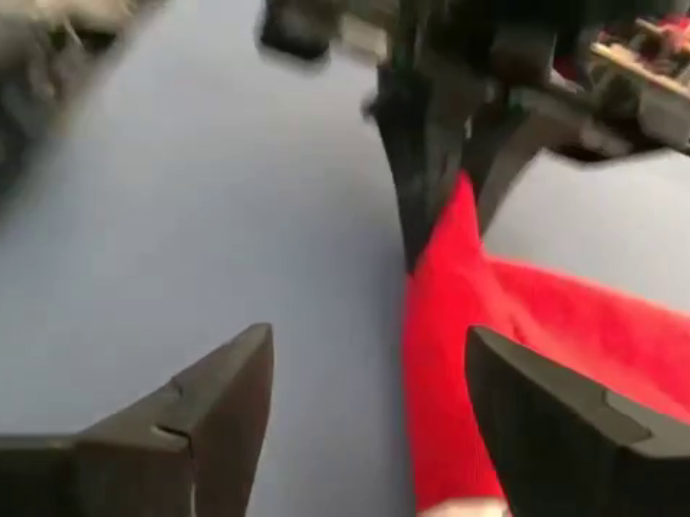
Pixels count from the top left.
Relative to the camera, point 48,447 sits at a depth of 0.033 m.
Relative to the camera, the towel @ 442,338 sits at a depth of 0.157 m.
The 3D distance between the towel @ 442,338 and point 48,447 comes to 0.136 m.
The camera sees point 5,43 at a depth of 0.122 m.
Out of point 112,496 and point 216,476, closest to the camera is point 112,496.
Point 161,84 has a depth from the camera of 0.243 m.
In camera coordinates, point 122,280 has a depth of 0.149 m.
